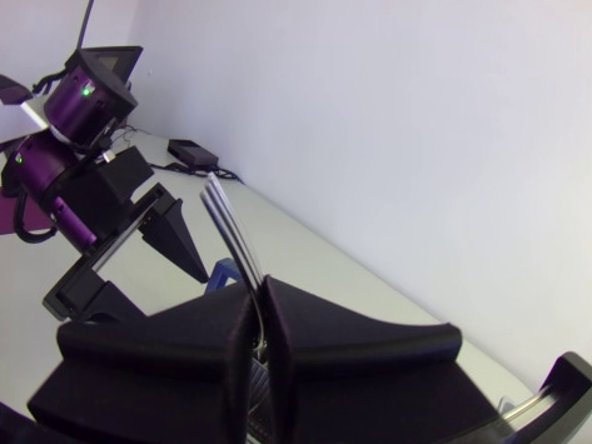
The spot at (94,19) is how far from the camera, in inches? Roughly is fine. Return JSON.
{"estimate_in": 59}
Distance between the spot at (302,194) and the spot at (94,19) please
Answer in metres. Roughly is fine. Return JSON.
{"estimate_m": 2.44}
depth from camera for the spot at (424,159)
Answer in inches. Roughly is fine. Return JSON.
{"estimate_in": 26}
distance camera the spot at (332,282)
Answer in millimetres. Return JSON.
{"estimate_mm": 681}
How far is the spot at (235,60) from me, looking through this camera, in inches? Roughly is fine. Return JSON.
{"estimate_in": 41}
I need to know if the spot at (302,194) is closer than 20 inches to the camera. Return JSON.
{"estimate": false}
